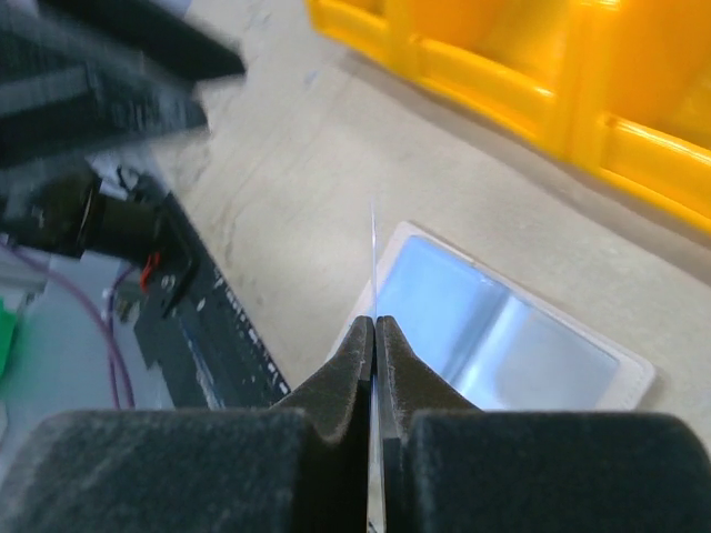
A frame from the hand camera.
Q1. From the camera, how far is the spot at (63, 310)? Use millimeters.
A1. 676 millimeters

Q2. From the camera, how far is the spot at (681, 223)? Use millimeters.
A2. 190 millimeters

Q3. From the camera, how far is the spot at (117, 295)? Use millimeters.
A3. 544 millimeters

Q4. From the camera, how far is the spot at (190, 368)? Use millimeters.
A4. 416 millimeters

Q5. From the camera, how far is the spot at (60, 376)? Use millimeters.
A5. 625 millimeters

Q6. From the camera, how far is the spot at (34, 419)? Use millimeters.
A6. 651 millimeters

